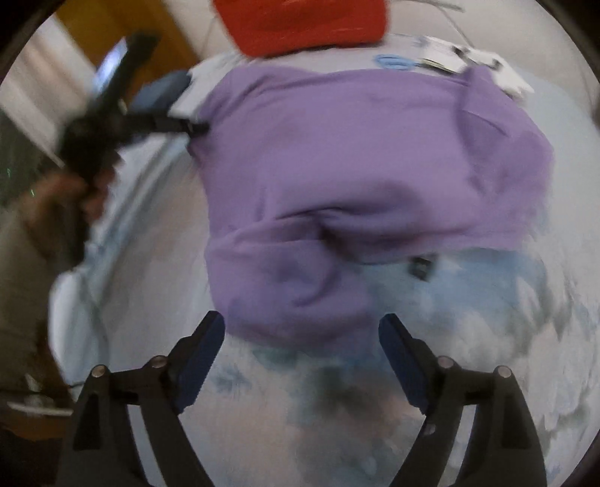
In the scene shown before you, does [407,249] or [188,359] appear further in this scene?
[407,249]

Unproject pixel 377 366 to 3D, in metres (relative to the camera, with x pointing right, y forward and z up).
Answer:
(0.046, 0.121, -0.070)

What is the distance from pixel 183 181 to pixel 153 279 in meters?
0.109

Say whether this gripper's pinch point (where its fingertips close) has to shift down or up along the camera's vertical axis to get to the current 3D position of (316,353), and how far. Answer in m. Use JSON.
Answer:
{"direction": "down", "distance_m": 0.027}

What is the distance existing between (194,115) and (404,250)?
1.115 ft

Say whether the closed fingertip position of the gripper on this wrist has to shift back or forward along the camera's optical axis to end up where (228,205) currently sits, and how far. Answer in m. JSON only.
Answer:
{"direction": "forward", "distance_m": 0.053}

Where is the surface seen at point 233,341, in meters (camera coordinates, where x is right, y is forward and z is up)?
(-0.045, 0.144, -0.062)

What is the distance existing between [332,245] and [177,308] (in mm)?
131

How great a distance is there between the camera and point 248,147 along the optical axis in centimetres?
20.2

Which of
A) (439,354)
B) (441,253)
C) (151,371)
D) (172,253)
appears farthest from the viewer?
(172,253)

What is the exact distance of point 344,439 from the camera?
4.15 inches

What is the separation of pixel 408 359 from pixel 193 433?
6.52 inches

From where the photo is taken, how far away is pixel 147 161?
26.6 centimetres

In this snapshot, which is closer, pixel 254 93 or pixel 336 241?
pixel 336 241

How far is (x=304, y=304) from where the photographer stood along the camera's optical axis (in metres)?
0.130

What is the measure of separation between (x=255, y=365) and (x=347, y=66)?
37.6 centimetres

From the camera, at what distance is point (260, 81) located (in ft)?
0.783

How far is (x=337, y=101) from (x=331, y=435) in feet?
0.925

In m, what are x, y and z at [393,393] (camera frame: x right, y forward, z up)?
(0.056, 0.112, -0.086)

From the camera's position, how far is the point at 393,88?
18.7 cm

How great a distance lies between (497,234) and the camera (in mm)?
117

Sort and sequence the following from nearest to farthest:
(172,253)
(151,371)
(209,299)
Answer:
1. (151,371)
2. (209,299)
3. (172,253)

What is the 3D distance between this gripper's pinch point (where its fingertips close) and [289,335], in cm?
1.6

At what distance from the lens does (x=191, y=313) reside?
0.520 feet

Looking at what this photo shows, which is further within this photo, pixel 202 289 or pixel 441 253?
pixel 202 289

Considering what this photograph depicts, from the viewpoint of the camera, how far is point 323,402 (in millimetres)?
119

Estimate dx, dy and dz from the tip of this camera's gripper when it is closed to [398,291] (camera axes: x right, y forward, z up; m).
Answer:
(0.060, 0.004, 0.011)
